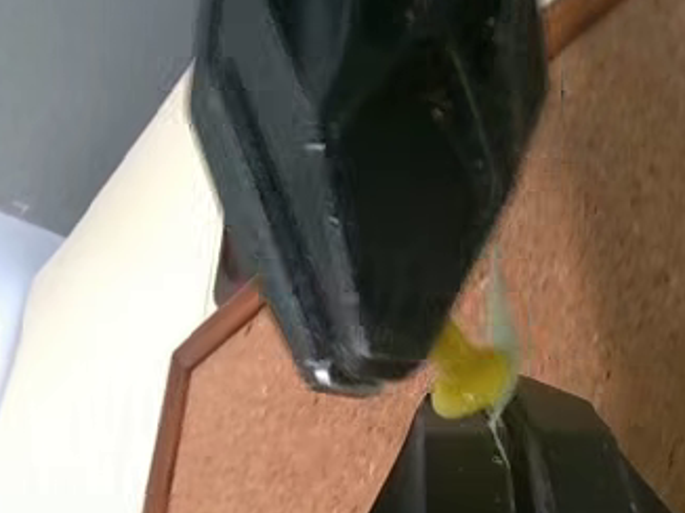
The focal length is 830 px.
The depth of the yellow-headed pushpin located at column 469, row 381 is 0.086 m.
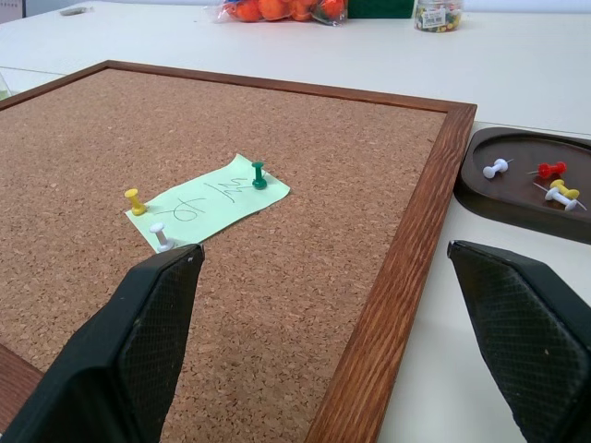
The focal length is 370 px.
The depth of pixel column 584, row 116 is 0.269 m.
